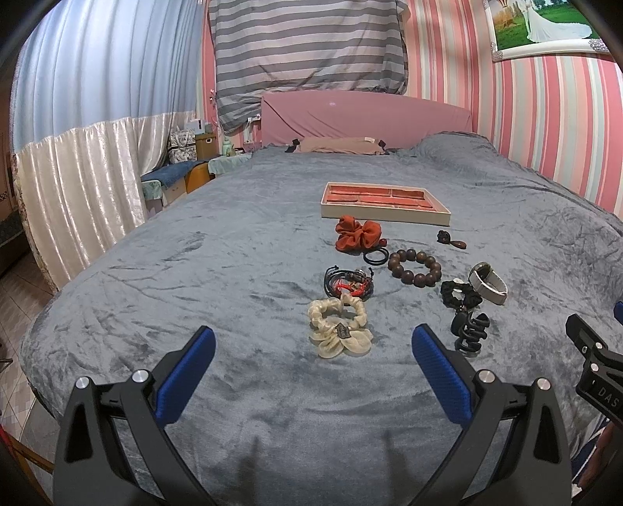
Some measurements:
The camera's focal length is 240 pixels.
Operator: distance camera the point at (358, 210)
Answer in a sentence.
Robot: The point at (358, 210) sits 553 mm from the camera.
Operator: Ranking the point at (378, 250) and the point at (491, 318) by distance from the camera, which comes out farther? Answer in a sentence.
Robot: Of the point at (378, 250) and the point at (491, 318), the one sitting further away is the point at (378, 250).
Operator: Tell me how far into the scene the point at (463, 321) sits, measured from the camera. Answer in a sentence.
Robot: The point at (463, 321) lies at roughly 238 mm from the camera.
Operator: Of the point at (307, 209) and the point at (169, 98), is the latter farther from the camera? Return a boolean.
Robot: True
